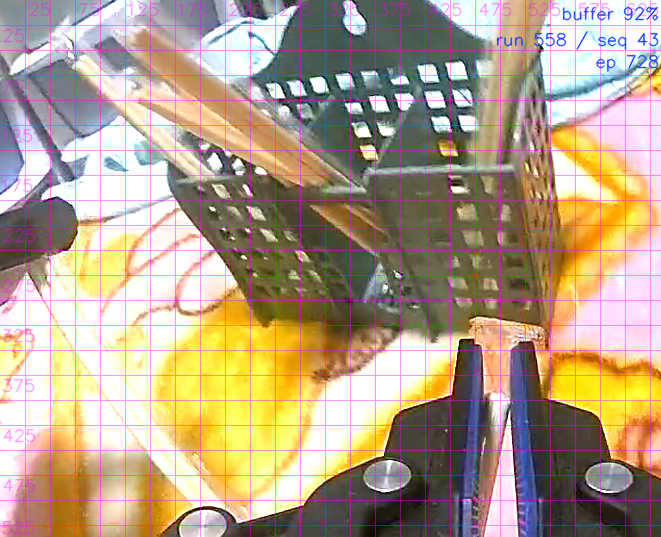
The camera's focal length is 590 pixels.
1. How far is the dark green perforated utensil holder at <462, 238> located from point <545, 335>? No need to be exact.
around 3 in
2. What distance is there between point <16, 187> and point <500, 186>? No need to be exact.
around 34 in
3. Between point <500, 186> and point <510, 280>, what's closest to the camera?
point <500, 186>
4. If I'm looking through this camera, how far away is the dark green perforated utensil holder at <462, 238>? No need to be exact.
around 9 in
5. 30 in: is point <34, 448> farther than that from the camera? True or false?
false
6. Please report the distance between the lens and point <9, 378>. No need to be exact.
around 17 in
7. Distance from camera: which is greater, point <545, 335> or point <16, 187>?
point <16, 187>
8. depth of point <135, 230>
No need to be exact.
around 19 in
